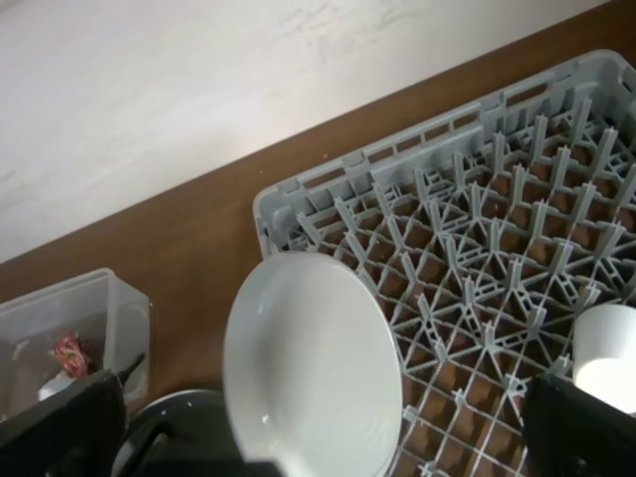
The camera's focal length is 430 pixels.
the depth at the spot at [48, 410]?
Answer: Approx. 3 in.
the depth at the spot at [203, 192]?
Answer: Approx. 31 in.
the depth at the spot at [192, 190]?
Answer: Approx. 31 in.
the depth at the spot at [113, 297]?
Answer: Approx. 24 in.
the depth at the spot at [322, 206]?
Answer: Approx. 25 in.
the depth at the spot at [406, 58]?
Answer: Approx. 27 in.
